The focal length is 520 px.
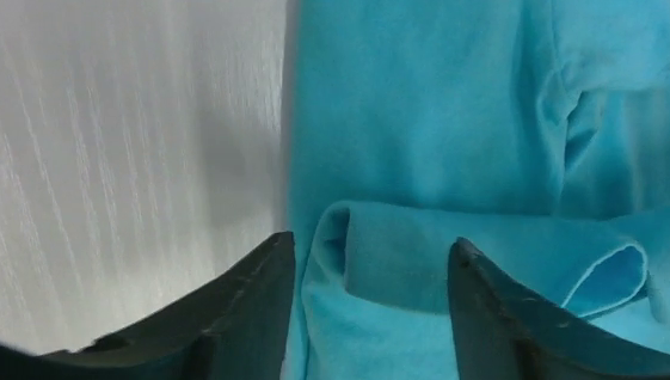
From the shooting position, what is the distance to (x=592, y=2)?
0.535 ft

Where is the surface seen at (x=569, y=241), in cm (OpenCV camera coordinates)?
(8.1, 1.8, 17.3)

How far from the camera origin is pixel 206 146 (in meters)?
0.152

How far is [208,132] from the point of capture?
0.151 meters

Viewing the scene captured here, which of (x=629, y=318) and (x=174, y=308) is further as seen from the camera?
(x=629, y=318)

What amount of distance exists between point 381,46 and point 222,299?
93mm

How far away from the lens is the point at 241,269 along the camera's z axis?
0.381ft

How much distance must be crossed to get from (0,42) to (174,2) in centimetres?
4.2

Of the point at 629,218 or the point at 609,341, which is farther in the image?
the point at 629,218

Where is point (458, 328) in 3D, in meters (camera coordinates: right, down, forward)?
(0.030, 0.033, 0.123)

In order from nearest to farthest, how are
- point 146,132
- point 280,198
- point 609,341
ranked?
1. point 609,341
2. point 146,132
3. point 280,198

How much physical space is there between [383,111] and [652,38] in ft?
0.332

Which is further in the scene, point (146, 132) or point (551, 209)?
point (551, 209)

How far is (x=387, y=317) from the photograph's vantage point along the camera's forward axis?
0.597ft

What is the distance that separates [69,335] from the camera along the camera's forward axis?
6.07 inches

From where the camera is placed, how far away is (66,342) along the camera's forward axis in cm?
15.4

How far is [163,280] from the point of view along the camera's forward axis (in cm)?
16.0

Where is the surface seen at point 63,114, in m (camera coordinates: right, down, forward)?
(-0.070, -0.020, 0.136)

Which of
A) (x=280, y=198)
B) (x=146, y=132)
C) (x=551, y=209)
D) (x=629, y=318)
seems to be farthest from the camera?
(x=629, y=318)

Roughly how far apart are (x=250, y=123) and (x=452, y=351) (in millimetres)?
120

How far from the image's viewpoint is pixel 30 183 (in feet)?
0.454

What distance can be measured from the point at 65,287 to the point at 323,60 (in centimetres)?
9.8

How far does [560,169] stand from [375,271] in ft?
0.270
